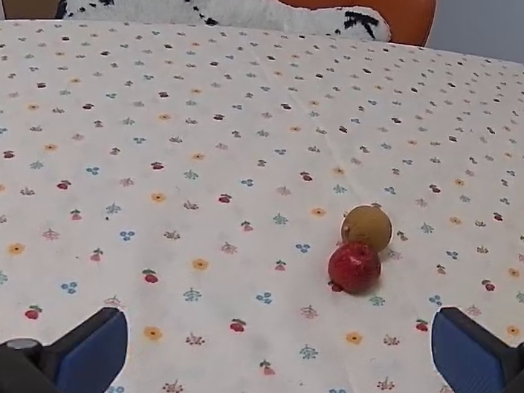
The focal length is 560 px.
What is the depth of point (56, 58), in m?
0.395
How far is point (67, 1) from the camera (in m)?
0.717
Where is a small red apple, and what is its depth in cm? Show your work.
Location: (355, 266)
Endpoints: (336, 285), (372, 249)
Size in pixels = sqrt((372 - 336)^2 + (285 - 249)^2) = 51 px
True size: about 2.4 cm
Depth = focal length * true size / size in pixels = 560 * 2.4 / 51 = 26.4 cm
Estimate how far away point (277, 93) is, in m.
0.415
